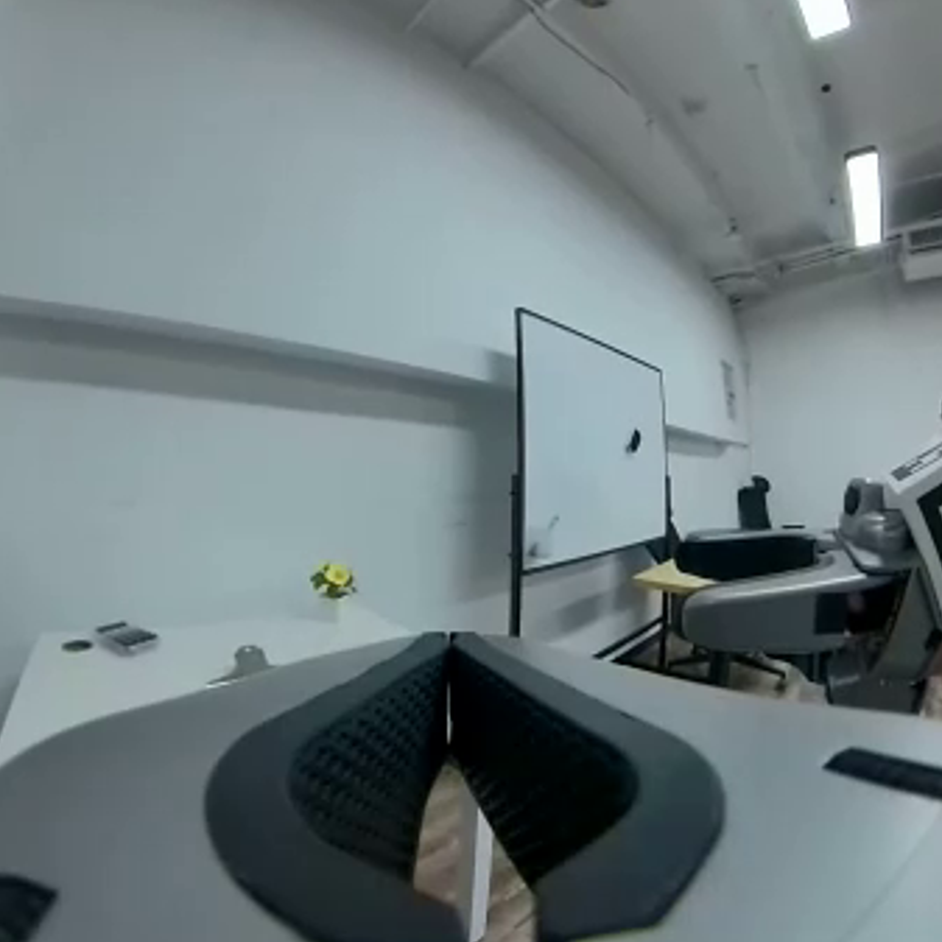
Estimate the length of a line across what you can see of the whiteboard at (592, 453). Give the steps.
Real size ≈ 88.0 cm
Edges: (591, 338), (594, 553)
Apparent size = √((594 - 591)² + (553 - 338)²) = 215 px
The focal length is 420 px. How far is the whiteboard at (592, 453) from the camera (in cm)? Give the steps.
Distance = focal length · real size / apparent size = 420 · 88.0 / 215 = 171.9 cm
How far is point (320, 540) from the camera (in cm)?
120.4
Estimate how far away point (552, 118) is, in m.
2.19
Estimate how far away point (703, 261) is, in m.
3.63
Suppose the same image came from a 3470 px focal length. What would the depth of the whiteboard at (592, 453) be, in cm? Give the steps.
Distance = focal length · real size / apparent size = 3470 · 88.0 / 215 = 1420.3 cm
